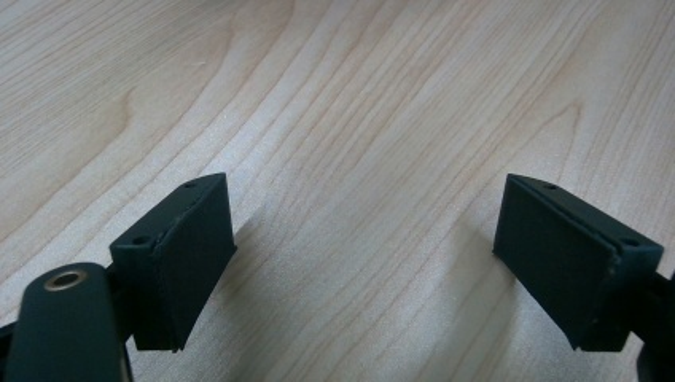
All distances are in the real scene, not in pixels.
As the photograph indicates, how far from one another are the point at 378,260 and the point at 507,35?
0.111 metres

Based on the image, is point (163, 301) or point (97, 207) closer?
point (163, 301)

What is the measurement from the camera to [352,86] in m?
0.129

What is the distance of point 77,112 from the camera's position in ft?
0.405

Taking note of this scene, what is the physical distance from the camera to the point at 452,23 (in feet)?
0.475

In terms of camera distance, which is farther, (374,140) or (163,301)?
(374,140)

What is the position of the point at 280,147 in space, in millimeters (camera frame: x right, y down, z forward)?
(-19, -15, 118)

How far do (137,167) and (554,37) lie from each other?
16.9cm

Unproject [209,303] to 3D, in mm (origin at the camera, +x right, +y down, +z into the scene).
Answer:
(-36, 31, 96)

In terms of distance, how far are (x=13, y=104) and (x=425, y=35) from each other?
0.159 meters

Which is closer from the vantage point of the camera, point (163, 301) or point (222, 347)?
point (163, 301)

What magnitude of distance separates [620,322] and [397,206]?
5.9cm

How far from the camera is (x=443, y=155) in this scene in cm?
11.7

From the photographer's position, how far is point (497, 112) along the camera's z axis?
125 mm

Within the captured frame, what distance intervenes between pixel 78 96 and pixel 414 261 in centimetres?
13.3

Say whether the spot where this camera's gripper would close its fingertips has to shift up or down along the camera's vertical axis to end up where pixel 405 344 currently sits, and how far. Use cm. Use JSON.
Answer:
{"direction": "down", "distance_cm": 3.3}

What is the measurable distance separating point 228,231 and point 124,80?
0.086m

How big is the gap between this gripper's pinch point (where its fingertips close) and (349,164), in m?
0.017

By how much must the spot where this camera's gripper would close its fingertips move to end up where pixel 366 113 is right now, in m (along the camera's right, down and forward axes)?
(0.001, -0.035, 0.010)

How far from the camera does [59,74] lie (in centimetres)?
13.1

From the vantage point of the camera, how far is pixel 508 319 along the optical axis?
0.308ft

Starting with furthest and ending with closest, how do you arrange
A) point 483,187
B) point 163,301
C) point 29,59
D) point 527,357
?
point 29,59 > point 483,187 > point 527,357 > point 163,301

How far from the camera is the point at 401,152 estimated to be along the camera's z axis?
0.117 m

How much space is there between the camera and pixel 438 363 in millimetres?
89

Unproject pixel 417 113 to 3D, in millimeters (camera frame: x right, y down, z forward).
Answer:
(29, -28, 124)

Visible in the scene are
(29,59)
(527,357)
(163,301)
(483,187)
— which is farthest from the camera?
(29,59)

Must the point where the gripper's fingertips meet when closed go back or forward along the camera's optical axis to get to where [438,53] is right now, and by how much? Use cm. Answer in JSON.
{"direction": "forward", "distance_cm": 2.4}
